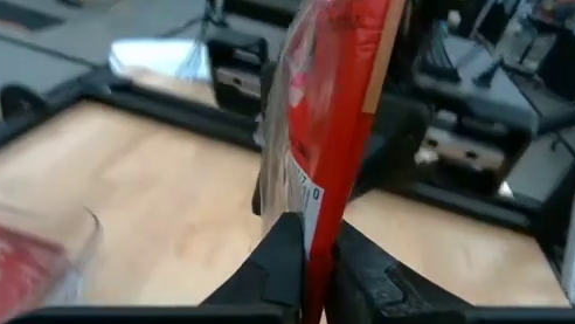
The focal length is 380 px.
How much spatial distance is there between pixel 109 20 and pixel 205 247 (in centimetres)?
345.1

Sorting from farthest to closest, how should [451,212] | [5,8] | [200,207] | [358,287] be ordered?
[5,8] → [451,212] → [200,207] → [358,287]

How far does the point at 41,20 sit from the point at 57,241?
3.304 metres

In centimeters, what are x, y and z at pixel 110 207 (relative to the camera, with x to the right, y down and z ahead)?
(-20.0, 5.1, 41.7)

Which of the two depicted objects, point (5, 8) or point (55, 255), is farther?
point (5, 8)

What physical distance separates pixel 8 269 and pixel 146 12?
3.948 meters

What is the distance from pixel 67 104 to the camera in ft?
1.799

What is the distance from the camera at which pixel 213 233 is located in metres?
0.423

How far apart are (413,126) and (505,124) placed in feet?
0.140

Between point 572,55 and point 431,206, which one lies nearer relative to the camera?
point 431,206

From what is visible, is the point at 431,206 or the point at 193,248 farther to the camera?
the point at 431,206

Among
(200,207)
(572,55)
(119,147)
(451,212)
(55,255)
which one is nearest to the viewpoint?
(55,255)

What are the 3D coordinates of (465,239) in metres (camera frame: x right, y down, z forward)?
(0.243, 0.106, 0.523)

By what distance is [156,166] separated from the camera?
49.4cm

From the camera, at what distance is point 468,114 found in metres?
0.189

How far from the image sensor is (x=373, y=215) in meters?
0.516

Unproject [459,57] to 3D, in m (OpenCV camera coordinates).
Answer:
(0.458, -0.277, 1.026)

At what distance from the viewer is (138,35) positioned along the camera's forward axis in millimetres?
3125

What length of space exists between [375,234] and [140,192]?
0.296 metres

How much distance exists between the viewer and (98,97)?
1.909 ft

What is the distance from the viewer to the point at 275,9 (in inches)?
33.12

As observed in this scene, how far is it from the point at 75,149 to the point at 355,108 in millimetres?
505

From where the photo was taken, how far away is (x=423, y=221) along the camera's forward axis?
0.533 metres
